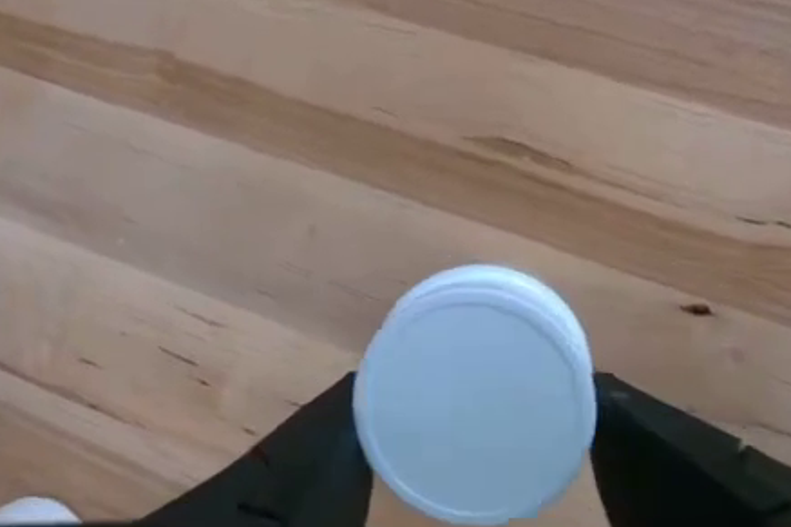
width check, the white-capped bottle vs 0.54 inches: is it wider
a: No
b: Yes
b
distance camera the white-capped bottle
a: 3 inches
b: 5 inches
a
